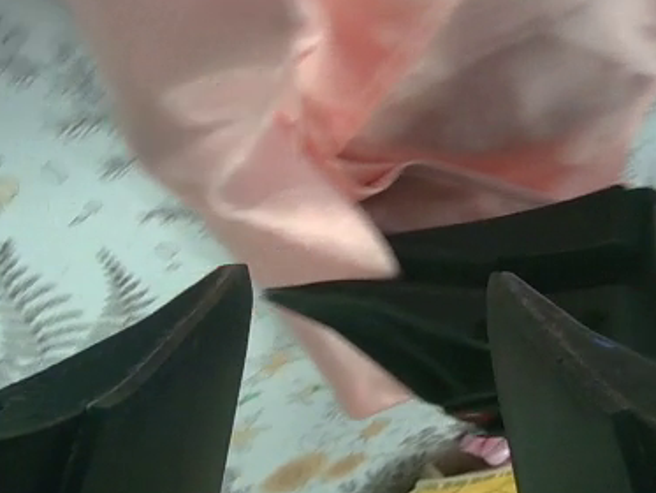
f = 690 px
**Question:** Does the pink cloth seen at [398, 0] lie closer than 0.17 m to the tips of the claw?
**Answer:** Yes

